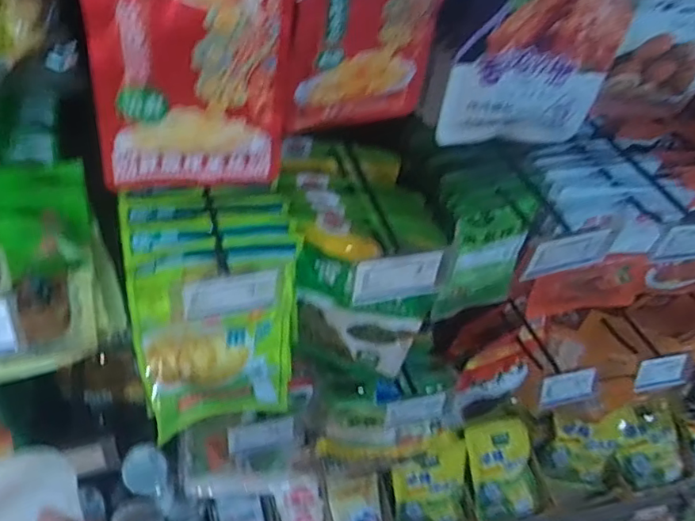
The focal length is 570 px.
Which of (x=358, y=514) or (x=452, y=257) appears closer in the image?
(x=452, y=257)

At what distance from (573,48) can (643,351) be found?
17.44 inches

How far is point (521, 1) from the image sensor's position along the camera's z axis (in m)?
0.407

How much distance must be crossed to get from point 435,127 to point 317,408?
0.388m

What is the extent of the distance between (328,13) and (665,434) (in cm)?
103.8

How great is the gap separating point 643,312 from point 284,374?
607 mm

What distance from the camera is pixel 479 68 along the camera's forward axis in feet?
1.429

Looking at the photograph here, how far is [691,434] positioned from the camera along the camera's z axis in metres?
1.091

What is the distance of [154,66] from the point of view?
309 millimetres

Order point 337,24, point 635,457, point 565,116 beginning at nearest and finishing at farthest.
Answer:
point 337,24 < point 565,116 < point 635,457

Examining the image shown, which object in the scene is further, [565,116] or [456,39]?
[565,116]

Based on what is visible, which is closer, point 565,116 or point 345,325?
point 565,116

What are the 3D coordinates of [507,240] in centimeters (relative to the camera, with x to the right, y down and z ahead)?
(15.4, -2.1, 57.7)

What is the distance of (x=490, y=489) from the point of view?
988 mm

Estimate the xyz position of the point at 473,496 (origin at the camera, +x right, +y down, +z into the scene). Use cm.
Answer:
(19.9, 37.8, 97.8)

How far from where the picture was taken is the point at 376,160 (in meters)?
0.559

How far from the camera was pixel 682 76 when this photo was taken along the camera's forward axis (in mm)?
508

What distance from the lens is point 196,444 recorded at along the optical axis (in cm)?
71.9

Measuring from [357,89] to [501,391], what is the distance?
0.515 metres

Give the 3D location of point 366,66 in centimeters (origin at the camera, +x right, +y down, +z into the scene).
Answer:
(1.3, -13.6, 39.5)

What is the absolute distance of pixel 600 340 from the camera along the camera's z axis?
778mm

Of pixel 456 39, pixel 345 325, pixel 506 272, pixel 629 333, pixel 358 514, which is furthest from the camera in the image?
pixel 358 514

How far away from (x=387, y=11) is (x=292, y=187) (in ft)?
0.635
